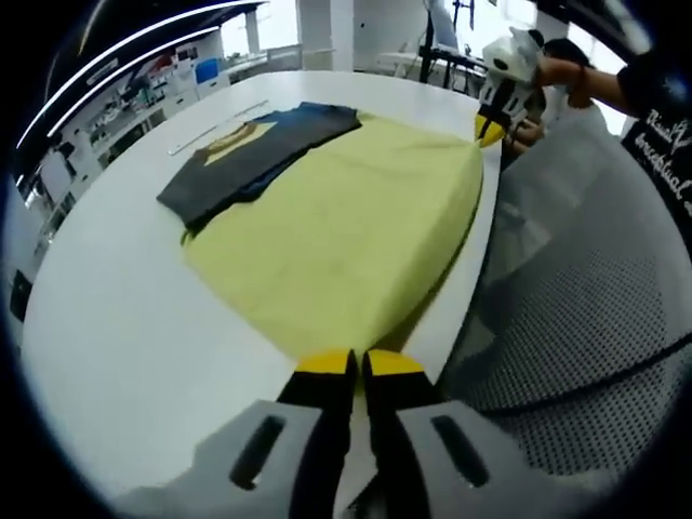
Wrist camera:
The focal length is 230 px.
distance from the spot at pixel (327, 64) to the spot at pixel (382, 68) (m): 1.249
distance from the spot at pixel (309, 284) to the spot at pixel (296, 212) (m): 0.081
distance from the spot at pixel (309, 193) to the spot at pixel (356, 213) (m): 0.058
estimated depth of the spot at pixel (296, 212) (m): 0.205
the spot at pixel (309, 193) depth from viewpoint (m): 0.221
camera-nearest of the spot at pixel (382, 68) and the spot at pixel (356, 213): spot at pixel (356, 213)
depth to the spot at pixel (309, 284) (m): 0.155
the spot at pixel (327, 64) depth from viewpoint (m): 2.883
